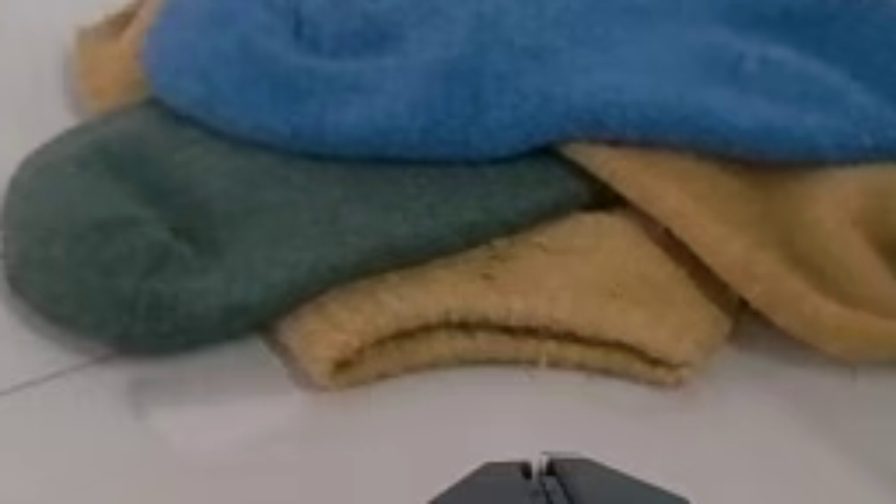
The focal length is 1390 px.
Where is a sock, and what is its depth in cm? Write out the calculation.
Position in the image: (593, 292)
Edge pixels: (319, 300), (722, 296)
Span in the image = sqrt((722 - 319)**2 + (300 - 296)**2) = 403 px
Real span ~ 7.7 cm
Distance = focal length * real span / span in the image = 1390 * 7.7 / 403 = 26.6 cm
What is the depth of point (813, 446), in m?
0.24
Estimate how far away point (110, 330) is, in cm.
25.5
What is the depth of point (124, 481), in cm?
23.1
